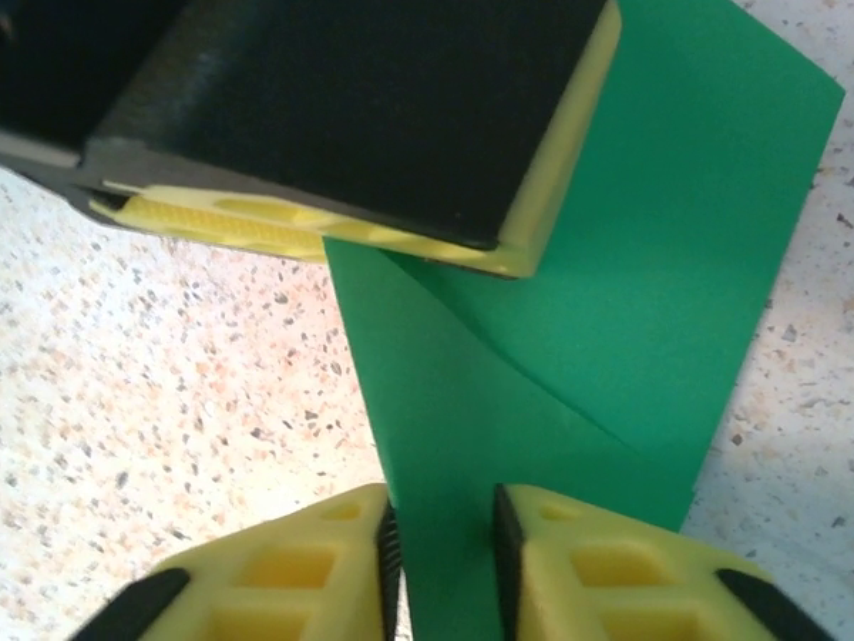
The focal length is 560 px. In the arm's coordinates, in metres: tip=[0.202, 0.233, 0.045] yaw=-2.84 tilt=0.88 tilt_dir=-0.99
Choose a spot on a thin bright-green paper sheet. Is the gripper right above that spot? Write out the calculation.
Thin bright-green paper sheet: pixel (578, 381)
Spot straight below the gripper: (448, 512)
Gap right in the image ≈ 0.021 m
Gap up in the image ≈ 0.027 m
Image right, in the arm's axes = (cos(yaw), sin(yaw)) = (cos(-2.84), sin(-2.84)) = (-0.955, -0.297)
Image up, in the arm's axes = (-sin(yaw), cos(yaw)) = (0.297, -0.955)
Move = gap right · image right + gap up · image up = 0.021 · (-0.955, -0.297) + 0.027 · (0.297, -0.955) = (-0.012, -0.032) m
Target = tip + move = (0.202, 0.233) + (-0.012, -0.032) = (0.190, 0.201) m
Length of the move = √((-0.012)² + (-0.032)²) = 0.034 m
Lined up (within 0.02 m)? 0.034 ≥ 0.02, so no
